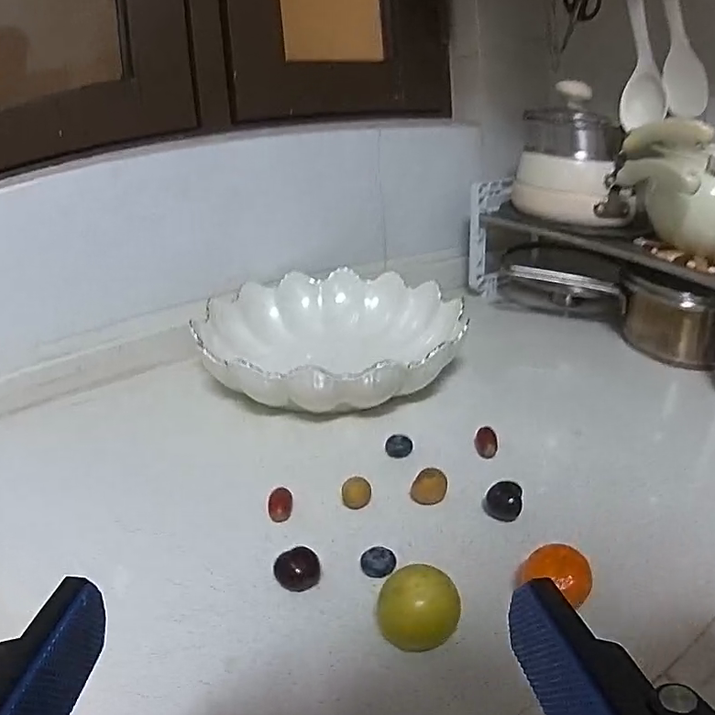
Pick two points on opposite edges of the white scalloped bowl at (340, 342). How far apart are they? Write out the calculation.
Actual span ≈ 27.3 cm
Edge pixels: (201, 351), (465, 330)
Span in pixels = √((465 − 201)² + (351 − 330)²) = 265 px
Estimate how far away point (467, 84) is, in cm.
70.9
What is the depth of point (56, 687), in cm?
8.4
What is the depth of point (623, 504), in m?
0.39
